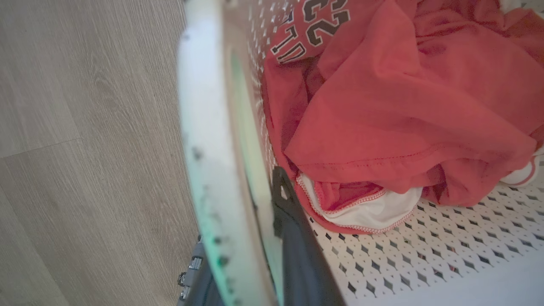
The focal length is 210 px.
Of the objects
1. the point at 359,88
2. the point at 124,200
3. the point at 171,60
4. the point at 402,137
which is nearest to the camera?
the point at 359,88

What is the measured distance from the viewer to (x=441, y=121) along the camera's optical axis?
123 mm

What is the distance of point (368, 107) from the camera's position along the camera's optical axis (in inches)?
4.97

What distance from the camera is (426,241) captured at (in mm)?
168

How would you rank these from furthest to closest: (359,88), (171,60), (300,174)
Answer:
(171,60) > (300,174) > (359,88)

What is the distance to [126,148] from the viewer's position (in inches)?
14.77

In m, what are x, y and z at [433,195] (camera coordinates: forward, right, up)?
(0.193, 0.156, -0.048)

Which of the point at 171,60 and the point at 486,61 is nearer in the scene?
the point at 486,61

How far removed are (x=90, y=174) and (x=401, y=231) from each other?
0.494m

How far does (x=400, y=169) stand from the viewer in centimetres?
15.1

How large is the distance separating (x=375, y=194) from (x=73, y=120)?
1.575ft

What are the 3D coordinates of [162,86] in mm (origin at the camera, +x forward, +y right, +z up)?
(360, -189, 104)

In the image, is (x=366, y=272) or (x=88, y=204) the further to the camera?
(x=88, y=204)

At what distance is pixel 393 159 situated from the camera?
0.148m

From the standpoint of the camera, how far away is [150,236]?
1.367ft

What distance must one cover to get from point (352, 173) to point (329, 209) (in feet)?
0.134

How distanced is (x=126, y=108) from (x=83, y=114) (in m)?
0.077

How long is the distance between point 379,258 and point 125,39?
0.459 meters

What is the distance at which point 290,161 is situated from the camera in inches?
6.45

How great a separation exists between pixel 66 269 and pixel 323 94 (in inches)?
24.61

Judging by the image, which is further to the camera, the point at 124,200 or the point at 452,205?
the point at 124,200

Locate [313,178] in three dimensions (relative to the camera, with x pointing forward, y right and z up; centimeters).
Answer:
(16.0, 3.3, -2.5)

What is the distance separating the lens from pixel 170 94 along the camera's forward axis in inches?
14.35
